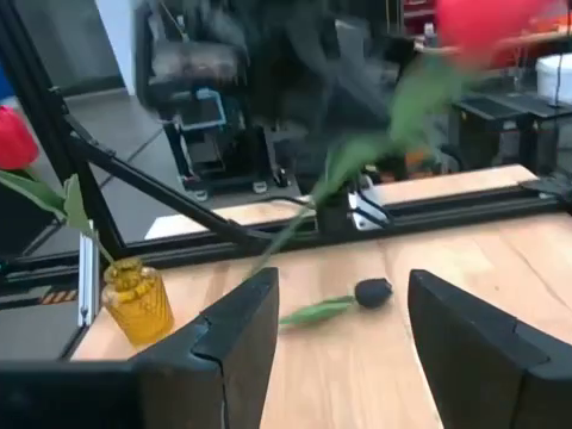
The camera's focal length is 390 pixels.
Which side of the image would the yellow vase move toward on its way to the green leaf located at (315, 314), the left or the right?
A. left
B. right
B
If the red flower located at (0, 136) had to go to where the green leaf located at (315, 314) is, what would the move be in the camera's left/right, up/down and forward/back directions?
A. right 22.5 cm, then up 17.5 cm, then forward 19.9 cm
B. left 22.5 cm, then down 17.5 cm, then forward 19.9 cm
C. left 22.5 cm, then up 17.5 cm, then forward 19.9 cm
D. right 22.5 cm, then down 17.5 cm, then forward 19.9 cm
D
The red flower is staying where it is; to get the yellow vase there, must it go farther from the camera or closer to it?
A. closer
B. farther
A
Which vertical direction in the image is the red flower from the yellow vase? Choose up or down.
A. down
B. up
B
